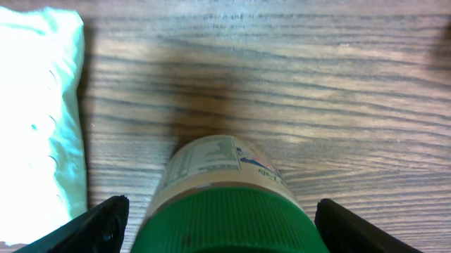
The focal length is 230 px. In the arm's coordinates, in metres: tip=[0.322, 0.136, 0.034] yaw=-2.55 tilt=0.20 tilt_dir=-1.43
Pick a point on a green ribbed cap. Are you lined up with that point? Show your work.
Green ribbed cap: pixel (225, 225)
Going straight down, the gripper lands at: (217, 167)
Error right in the image ≈ -0.002 m
Error up in the image ≈ 0.017 m, after correcting for the viewing angle (in raw pixels, the point is below the landing spot)
Image right, in the arm's axes = (cos(yaw), sin(yaw)) = (cos(-2.55), sin(-2.55)) = (-0.830, -0.558)
Image up, in the arm's axes = (-sin(yaw), cos(yaw)) = (0.558, -0.830)
Move = error right × image right + error up × image up = -0.002 × (-0.830, -0.558) + 0.017 × (0.558, -0.830) = (0.011, -0.013) m
Target = tip + move = (0.322, 0.136) + (0.011, -0.013) = (0.333, 0.123) m
Length of the move = √(0.011² + (-0.013)²) = 0.017 m
Lined up (within 0.02 m)? 0.017 < 0.02, so yes
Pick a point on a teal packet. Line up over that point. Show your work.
Teal packet: pixel (35, 112)
Going straight down, the gripper lands at: (217, 167)
Error right in the image ≈ -0.079 m
Error up in the image ≈ 0.039 m
Image right, in the arm's axes = (cos(yaw), sin(yaw)) = (cos(-2.55), sin(-2.55)) = (-0.830, -0.558)
Image up, in the arm's axes = (-sin(yaw), cos(yaw)) = (0.558, -0.830)
Move = error right × image right + error up × image up = -0.079 × (-0.830, -0.558) + 0.039 × (0.558, -0.830) = (0.087, 0.012) m
Target = tip + move = (0.322, 0.136) + (0.087, 0.012) = (0.409, 0.148) m
Length of the move = √(0.087² + 0.012²) = 0.088 m
Lined up to begin with (within 0.02 m)? 0.088 ≥ 0.02, so no
